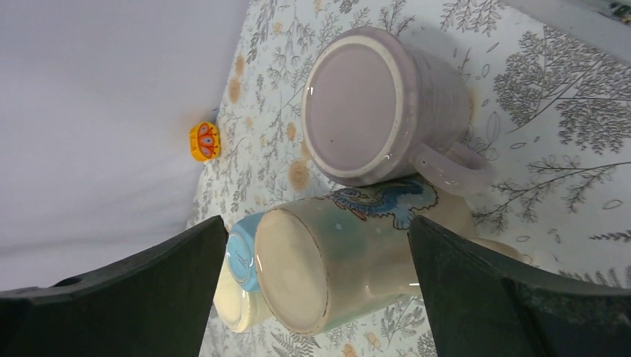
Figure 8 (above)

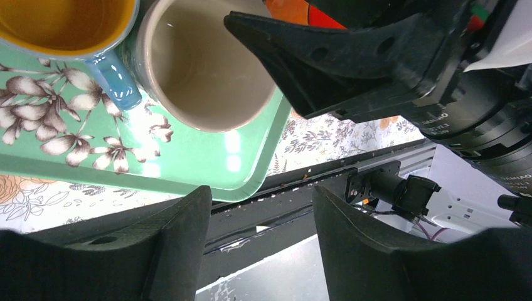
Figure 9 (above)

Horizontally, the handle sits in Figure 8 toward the right.
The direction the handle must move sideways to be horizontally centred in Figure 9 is right.
